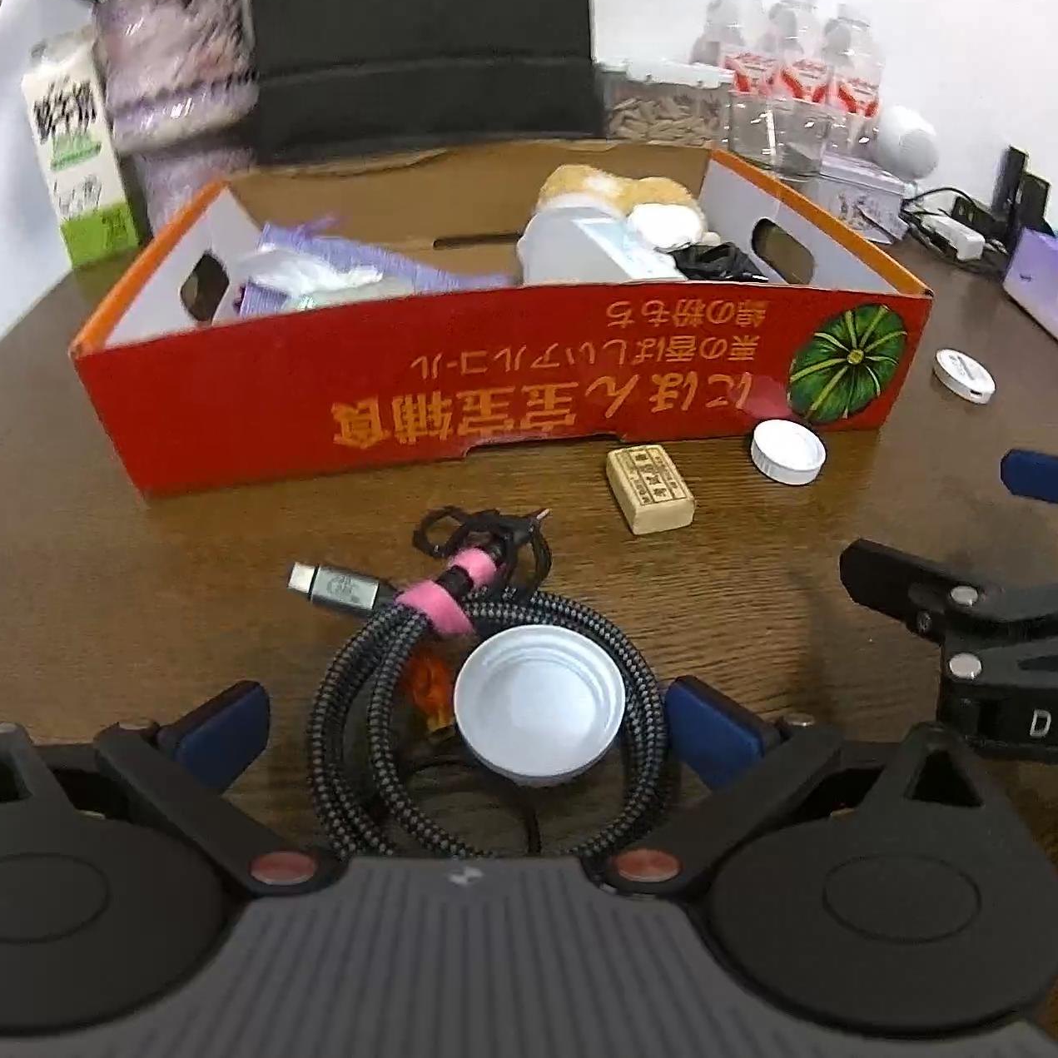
### Quick one: tapping the white cap at (961, 372) to move it nearer the white lid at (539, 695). right or left side, as seen in the image?
right

### If you cut out the white lid and the white cap at (961, 372) and pasted them in a row reversing their left-to-right order, which would be leftmost, the white cap at (961, 372) or the white lid?
the white cap

### Trimming the image from the top edge downward, which of the white cap at (961, 372) or the white lid stays visible longer?
the white lid

### For the longest reach from an image edge to the red box at (221, 402), should the arm enter from the left or right edge?
right

### Suppose scene points in front of the lens get negative z values. Which object's z is the minimum of the two, the white cap at (961, 372) or the white lid?
the white cap

